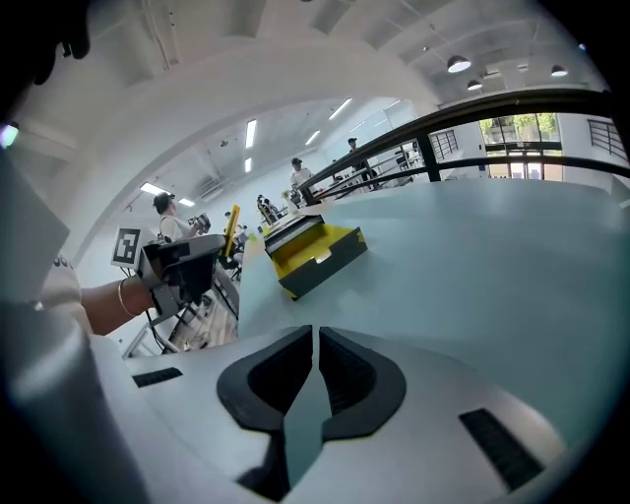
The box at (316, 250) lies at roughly 16.6in from the camera.
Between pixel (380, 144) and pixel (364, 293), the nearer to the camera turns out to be pixel (364, 293).
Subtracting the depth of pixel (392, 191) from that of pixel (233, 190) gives 174.4in.
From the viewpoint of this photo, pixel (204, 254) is 7.5in away.
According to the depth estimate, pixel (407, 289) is 7.0in from the camera.
